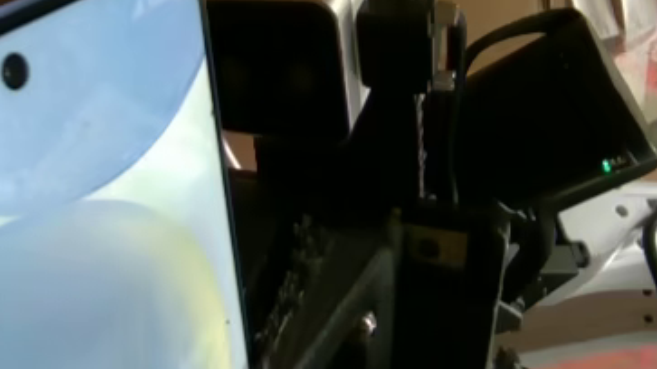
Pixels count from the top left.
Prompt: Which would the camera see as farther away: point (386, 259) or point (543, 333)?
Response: point (543, 333)

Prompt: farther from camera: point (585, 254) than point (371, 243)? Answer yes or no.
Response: yes

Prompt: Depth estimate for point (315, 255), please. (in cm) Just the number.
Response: 14.6

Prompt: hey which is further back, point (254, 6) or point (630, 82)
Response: point (630, 82)

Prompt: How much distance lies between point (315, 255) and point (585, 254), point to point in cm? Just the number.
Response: 19.6

